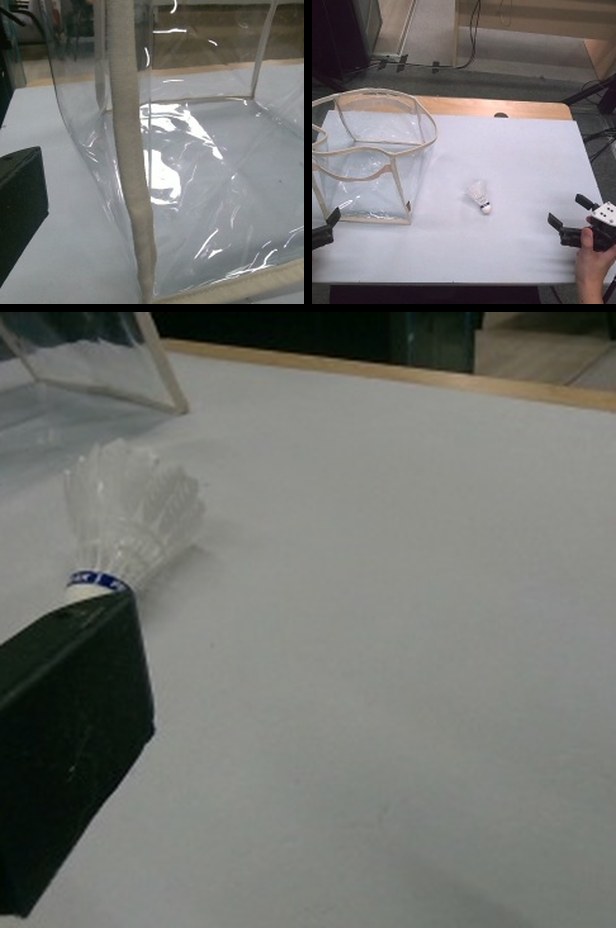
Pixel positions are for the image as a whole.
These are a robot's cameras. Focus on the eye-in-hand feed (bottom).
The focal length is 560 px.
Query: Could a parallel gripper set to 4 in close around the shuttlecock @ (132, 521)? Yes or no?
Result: Yes.
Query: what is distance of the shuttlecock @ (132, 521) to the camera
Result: 9.4 in.
